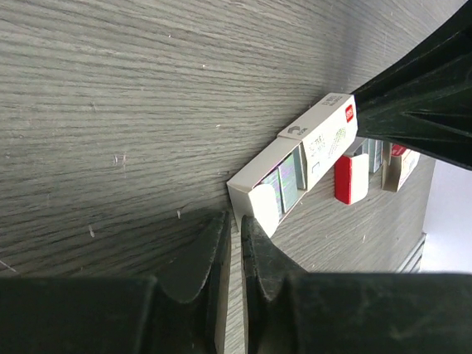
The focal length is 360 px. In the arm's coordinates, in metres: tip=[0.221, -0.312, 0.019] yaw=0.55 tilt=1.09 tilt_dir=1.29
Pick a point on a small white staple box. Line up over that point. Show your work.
Small white staple box: pixel (267, 186)
Where the gripper would land: (222, 220)
Offset right in the picture ≈ 0.012 m
Offset up in the picture ≈ 0.015 m
Picture right, in the arm's axes = (cos(yaw), sin(yaw)) = (cos(0.55), sin(0.55)) = (0.853, 0.523)
Picture up, in the arm's axes = (-sin(yaw), cos(yaw)) = (-0.523, 0.853)
Move = offset right * picture right + offset up * picture up = 0.012 * (0.853, 0.523) + 0.015 * (-0.523, 0.853) = (0.002, 0.019) m
Target = tip + move = (0.221, -0.312) + (0.002, 0.019) = (0.223, -0.293) m
Distance to move = sqrt(0.002^2 + 0.019^2) = 0.019 m
Lined up already (within 0.02 m)? 0.019 < 0.02, so yes
